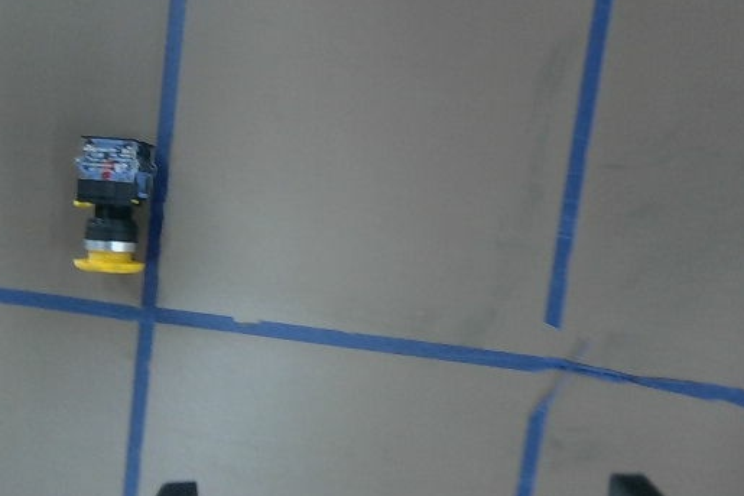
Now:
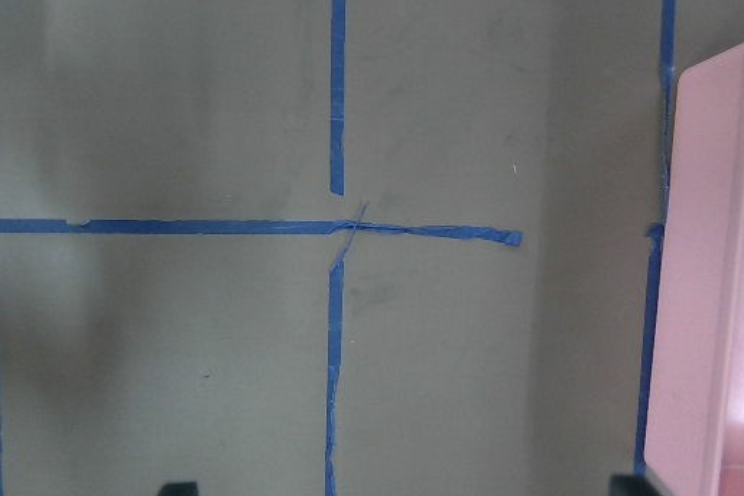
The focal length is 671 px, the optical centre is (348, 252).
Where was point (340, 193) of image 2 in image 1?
[556, 325]
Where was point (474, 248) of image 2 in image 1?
[716, 411]
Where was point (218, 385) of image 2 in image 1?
out of view
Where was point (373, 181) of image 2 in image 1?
[599, 316]
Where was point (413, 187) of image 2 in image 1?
[649, 329]
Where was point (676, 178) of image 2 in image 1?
out of view
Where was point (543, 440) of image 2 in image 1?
out of view
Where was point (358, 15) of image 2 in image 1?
[610, 114]
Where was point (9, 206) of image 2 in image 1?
[175, 294]
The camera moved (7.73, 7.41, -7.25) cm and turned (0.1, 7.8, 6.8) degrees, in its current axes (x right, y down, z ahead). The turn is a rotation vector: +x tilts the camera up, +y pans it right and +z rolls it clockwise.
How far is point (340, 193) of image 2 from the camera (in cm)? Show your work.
In image 1: (556, 325)
Lens distortion: small
Without the rotation = (556, 325) rotated by (-0.1, -7.8, -6.8) degrees = (466, 305)
Shift in x = 466 - 340 = 126 px
Pixels from centre = 466 - 348 = 118 px
Depth = (focal length · move right - pixels from centre · move ahead) / shift = (671 · 7.73 - 118 · (-7.25)) / 126 = (5186.83 - (-855.5)) / 126 = 6042.33 / 126 = 48.0 cm
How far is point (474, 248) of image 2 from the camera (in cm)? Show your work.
In image 1: (716, 411)
Lens distortion: small
Without the rotation = (716, 411) rotated by (-0.1, -7.8, -6.8) degrees = (620, 366)
Shift in x = 620 - 474 = 146 px
Pixels from centre = 620 - 348 = 272 px
Depth = (focal length · move right - pixels from centre · move ahead) / shift = (671 · 7.73 - 272 · (-7.25)) / 146 = (5186.83 - (-1972)) / 146 = 7158.83 / 146 = 49.0 cm
